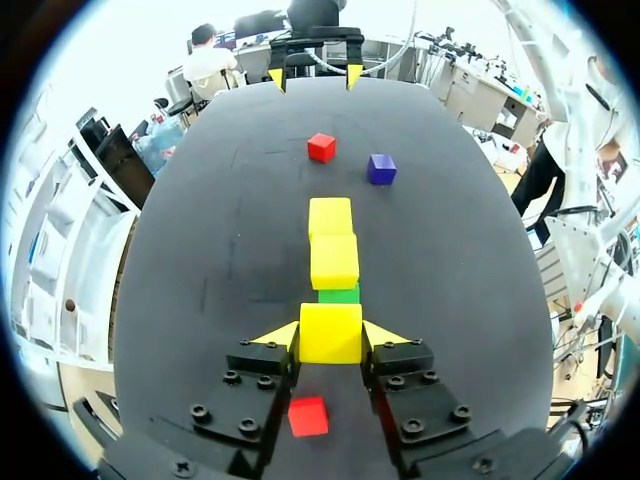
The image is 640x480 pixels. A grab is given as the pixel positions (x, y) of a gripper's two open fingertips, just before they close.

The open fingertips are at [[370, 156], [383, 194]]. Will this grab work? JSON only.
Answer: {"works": true}

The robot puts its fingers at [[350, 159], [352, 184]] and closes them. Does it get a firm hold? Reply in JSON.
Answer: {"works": false, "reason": "misses"}

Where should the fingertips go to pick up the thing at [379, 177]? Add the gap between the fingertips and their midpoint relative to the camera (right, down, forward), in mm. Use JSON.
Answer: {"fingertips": [[361, 173], [397, 174]], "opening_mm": 54, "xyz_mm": [71, -100, 281]}

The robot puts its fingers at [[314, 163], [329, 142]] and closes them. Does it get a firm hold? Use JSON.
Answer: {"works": true}

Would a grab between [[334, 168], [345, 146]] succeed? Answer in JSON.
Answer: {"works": false, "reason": "slips"}

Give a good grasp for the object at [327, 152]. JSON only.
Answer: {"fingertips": [[294, 152], [347, 149]]}

